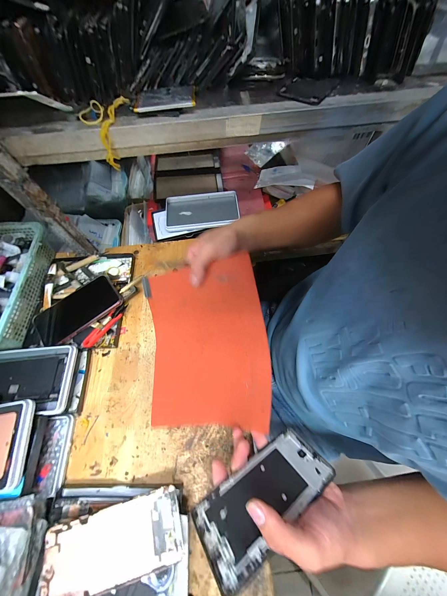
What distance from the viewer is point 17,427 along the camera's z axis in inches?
10.49

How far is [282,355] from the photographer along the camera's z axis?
392 millimetres

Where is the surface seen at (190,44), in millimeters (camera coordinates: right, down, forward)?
(-41, -313, 253)

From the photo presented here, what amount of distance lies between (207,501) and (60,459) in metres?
0.228

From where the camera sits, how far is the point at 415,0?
0.759 ft

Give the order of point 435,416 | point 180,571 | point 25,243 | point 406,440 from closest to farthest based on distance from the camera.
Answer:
point 435,416 → point 406,440 → point 180,571 → point 25,243

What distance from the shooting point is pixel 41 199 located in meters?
0.321

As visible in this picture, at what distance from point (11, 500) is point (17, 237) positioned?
0.428 meters

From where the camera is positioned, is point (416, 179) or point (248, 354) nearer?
point (416, 179)

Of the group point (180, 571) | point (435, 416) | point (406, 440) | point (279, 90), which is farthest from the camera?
point (279, 90)

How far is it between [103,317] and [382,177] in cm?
46.6

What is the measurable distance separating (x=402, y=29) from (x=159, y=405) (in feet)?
1.978

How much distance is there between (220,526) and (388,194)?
38.5cm

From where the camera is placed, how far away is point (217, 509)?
0.713ft

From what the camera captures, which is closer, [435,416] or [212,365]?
[435,416]

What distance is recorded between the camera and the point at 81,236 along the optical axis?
16.08 inches

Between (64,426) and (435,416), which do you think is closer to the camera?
(435,416)

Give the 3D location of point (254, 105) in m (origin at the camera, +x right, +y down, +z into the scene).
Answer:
(0.043, -0.262, 0.278)

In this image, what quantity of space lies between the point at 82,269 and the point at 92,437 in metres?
0.316

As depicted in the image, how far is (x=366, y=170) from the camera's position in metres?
0.265

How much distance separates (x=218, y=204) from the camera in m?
0.517

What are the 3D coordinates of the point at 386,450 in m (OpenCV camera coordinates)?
(0.195, 0.182, 0.244)

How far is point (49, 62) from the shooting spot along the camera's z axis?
259 millimetres
